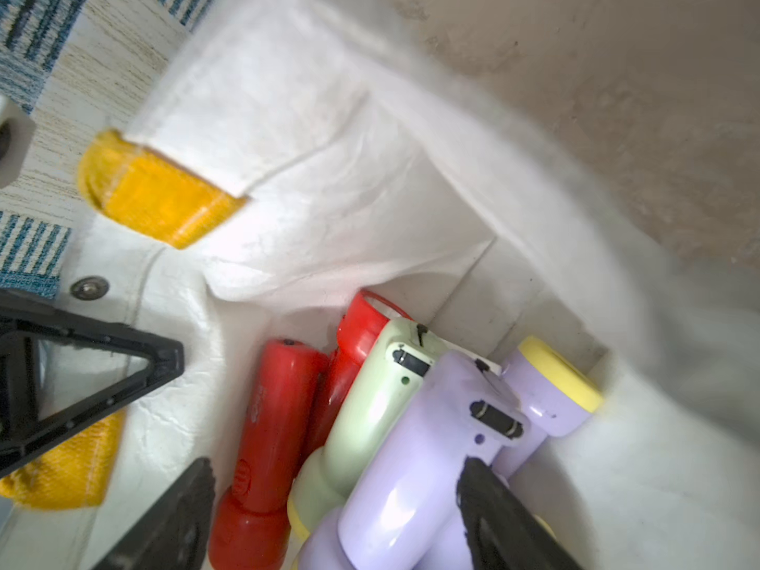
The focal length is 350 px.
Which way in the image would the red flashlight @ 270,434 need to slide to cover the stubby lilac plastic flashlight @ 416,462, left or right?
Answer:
right
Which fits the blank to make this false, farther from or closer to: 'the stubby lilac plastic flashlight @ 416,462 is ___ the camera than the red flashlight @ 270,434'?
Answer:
farther from
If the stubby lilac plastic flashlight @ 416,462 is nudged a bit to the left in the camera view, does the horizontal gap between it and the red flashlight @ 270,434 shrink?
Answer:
yes
